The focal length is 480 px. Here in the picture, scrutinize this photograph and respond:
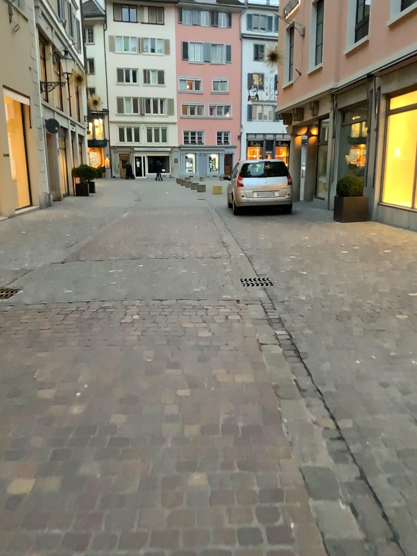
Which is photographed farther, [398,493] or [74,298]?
[74,298]

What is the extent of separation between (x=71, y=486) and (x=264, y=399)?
45.6 inches

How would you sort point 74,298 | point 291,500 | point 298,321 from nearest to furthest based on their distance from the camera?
point 291,500 < point 298,321 < point 74,298

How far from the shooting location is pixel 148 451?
2224 mm

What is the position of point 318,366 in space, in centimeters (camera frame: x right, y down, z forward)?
(72, 58, 316)

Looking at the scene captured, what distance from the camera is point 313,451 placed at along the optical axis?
223cm

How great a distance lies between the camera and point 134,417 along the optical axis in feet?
8.25

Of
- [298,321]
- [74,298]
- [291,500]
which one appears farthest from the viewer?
[74,298]

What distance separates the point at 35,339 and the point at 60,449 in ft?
5.22

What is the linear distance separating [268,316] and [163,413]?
5.66 feet

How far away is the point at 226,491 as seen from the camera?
194 centimetres

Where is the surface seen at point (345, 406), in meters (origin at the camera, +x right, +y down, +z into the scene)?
(0.75, 0.70, 2.63)

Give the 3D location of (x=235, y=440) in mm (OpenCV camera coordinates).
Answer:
(129, 780, 2318)

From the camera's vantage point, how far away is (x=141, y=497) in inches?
75.0

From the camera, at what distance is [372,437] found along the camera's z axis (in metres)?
2.33

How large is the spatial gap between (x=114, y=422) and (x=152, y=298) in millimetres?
2147

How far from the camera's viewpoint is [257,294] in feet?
15.2

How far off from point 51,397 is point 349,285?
314cm

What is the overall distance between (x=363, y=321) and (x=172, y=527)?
2.61 metres

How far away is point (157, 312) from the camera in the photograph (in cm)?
420

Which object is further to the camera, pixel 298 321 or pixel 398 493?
pixel 298 321

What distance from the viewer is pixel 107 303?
4464mm
